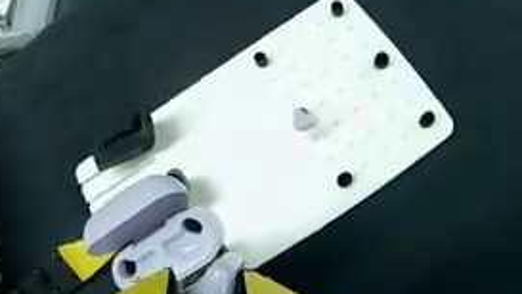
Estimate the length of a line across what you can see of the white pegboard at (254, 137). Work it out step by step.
Real span: about 16.0 cm
Edges: (209, 73), (318, 230)
Span in the image = sqrt((318 - 209)^2 + (230 - 73)^2) = 191 px
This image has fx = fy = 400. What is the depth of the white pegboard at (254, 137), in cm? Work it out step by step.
Distance = focal length * real span / span in the image = 400 * 16.0 / 191 = 33.5 cm
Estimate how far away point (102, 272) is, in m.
0.172
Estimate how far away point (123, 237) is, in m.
0.154
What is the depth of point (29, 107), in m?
0.422
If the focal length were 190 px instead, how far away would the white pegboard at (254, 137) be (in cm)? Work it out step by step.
Distance = focal length * real span / span in the image = 190 * 16.0 / 191 = 15.9 cm
